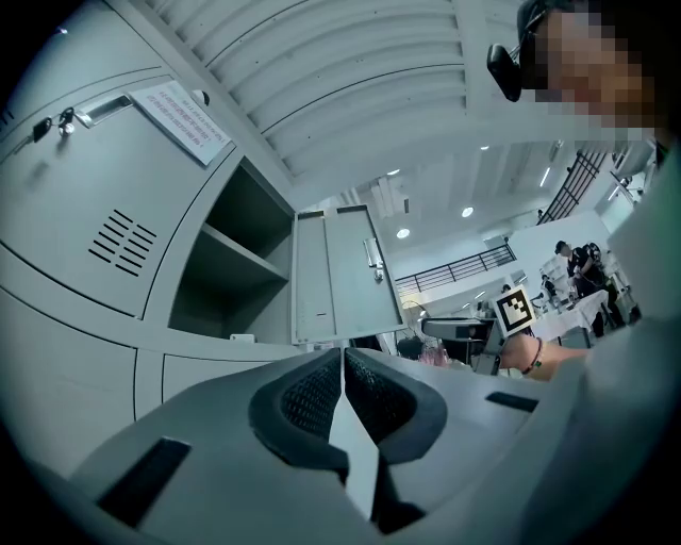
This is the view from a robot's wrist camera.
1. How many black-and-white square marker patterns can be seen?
There is one black-and-white square marker.
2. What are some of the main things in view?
Metal cabinet, keys, paper notice, gripper, railing, people
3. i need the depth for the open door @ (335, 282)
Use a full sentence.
The open door @ (335, 282) appears at a camera distance of 0.40 m.
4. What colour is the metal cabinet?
The cabinet is grey.
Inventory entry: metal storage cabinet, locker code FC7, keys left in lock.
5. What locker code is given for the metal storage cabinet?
The locker code is FC7.
